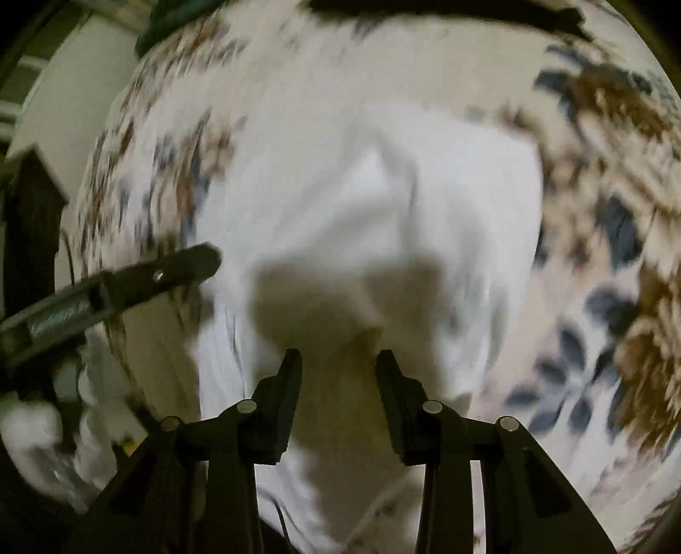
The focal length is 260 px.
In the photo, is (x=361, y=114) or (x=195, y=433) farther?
(x=361, y=114)

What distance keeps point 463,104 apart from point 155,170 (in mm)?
313

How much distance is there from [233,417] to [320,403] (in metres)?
0.076

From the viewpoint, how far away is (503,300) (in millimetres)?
99

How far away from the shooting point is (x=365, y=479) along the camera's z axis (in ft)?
0.410

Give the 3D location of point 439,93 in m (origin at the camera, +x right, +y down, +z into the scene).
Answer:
(0.058, -0.112, 0.110)

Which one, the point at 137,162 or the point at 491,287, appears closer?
the point at 491,287

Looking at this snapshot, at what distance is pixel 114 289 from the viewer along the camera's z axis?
11.7 centimetres

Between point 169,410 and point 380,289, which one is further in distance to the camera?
point 169,410

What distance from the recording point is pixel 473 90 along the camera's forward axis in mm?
102

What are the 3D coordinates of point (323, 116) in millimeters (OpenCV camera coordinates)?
(-10, -110, 140)

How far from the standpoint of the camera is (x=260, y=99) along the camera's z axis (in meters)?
0.165

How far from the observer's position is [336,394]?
0.134 m

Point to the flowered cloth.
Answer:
[617,213]

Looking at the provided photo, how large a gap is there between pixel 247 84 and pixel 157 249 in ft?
0.598

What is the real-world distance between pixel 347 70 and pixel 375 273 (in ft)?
0.476

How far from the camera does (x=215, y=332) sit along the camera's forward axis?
0.170 meters

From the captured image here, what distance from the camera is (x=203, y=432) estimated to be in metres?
0.061
